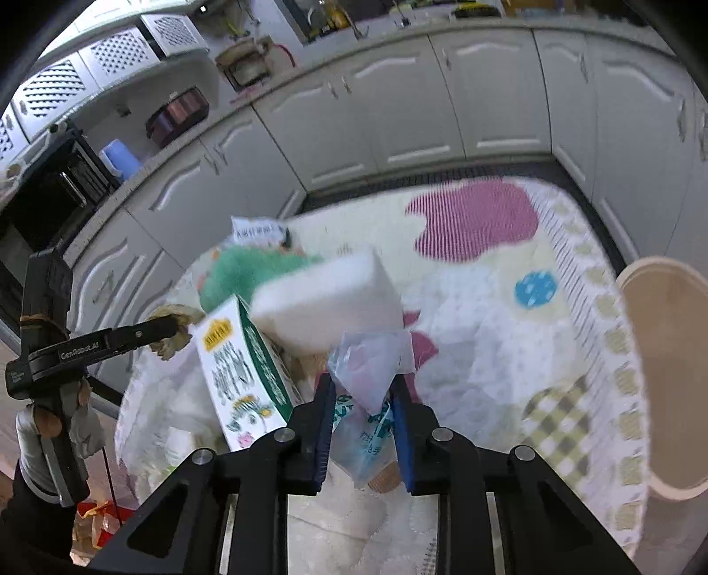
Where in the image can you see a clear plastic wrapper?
(370,376)

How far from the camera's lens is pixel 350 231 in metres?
0.268

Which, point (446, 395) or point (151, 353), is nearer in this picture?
point (446, 395)

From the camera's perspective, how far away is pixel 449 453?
2.61 inches

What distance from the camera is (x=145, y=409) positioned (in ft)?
0.830

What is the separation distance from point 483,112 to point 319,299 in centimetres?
127.4

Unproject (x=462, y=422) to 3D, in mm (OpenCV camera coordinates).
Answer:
(56, 57, 129)

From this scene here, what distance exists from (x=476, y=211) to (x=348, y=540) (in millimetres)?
262

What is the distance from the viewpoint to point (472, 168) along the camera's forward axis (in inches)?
43.29

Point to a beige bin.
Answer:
[668,354]

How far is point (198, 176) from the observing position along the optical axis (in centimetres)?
79.5

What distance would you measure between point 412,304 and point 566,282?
111 millimetres

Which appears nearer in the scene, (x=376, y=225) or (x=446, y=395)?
(x=446, y=395)

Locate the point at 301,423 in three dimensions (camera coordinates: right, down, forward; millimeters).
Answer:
(-18, 36, 85)

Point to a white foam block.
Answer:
[328,305]

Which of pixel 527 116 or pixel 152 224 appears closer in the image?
pixel 152 224

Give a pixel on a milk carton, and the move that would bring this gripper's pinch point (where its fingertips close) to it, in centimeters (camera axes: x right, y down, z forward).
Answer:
[241,358], offset (-6.9, -1.0, 2.1)

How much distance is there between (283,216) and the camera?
4.185ft

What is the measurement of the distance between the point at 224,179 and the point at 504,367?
115.1cm

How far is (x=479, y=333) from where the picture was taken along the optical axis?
6.04 inches

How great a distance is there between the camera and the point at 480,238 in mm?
195
